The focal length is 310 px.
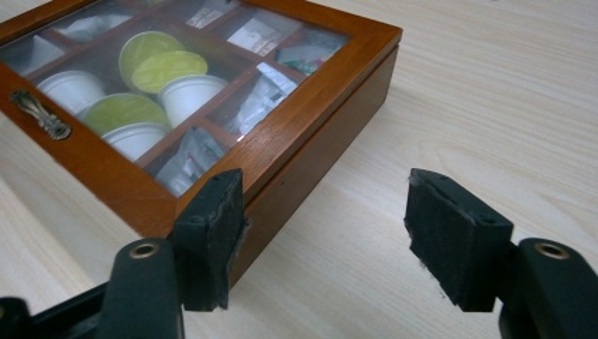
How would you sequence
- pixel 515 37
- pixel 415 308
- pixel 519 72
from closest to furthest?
pixel 415 308
pixel 519 72
pixel 515 37

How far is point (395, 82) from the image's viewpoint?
26.7 centimetres

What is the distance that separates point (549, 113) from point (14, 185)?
406 mm

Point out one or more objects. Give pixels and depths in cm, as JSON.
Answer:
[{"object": "small metal handle", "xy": [38, 112], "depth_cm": 16.7}]

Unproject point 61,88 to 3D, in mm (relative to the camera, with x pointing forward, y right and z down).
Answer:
(197, -154, -52)

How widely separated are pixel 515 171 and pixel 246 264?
19.0 centimetres

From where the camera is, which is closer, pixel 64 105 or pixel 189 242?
pixel 189 242

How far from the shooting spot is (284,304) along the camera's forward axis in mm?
167

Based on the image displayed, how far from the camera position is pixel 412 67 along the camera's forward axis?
27.8cm

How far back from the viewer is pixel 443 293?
0.167 metres

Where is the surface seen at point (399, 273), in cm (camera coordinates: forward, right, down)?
(17.4, 5.8, 5.9)

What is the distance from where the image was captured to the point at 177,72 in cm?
21.0

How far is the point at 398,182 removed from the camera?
0.686ft

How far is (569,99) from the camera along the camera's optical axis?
0.806ft

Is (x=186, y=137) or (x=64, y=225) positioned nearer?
(x=186, y=137)

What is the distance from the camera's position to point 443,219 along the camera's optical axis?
0.079m

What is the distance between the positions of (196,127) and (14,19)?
19.9 centimetres

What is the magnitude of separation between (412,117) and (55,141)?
0.766 feet
